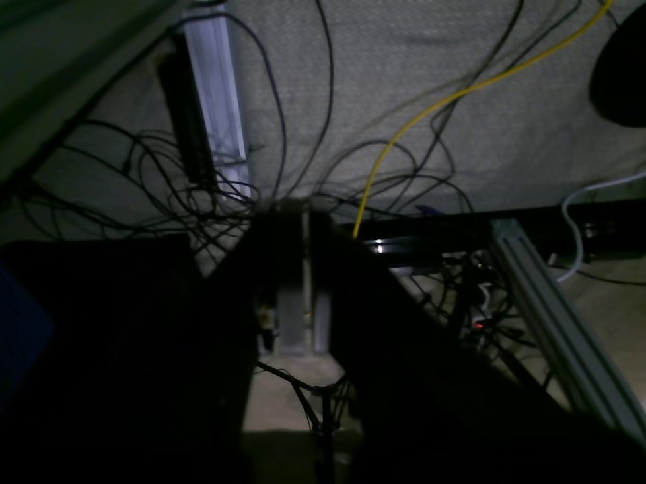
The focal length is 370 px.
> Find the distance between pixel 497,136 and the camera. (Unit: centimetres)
around 61.8 cm
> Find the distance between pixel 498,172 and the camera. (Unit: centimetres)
around 66.8 cm
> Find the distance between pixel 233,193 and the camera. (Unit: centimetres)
around 62.8 cm
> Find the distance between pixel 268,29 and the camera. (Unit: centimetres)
around 47.8 cm
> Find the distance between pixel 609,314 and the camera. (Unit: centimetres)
around 95.7 cm
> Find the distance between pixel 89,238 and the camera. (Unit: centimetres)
around 71.0 cm
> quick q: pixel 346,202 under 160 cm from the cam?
yes
